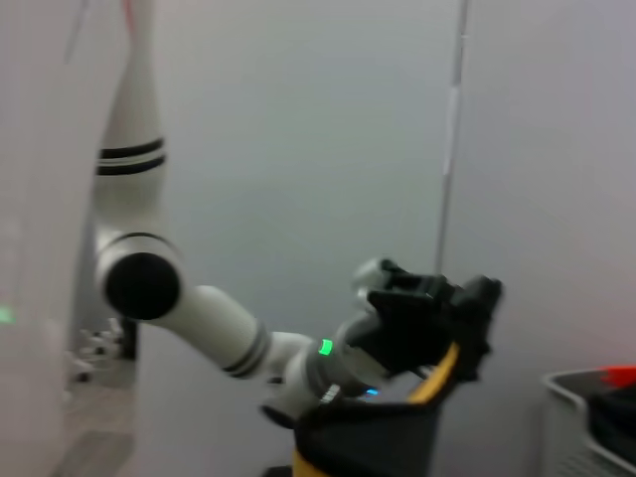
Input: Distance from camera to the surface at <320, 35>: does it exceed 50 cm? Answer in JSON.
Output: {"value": true}
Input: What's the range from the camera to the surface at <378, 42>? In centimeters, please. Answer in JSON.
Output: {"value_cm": 72.2}
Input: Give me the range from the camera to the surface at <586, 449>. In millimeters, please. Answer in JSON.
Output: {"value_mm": 560}
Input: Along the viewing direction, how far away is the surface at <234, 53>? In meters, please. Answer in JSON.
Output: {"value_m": 0.726}
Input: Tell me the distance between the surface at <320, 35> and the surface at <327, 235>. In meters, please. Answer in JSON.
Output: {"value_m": 0.240}
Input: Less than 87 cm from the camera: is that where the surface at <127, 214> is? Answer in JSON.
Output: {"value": true}
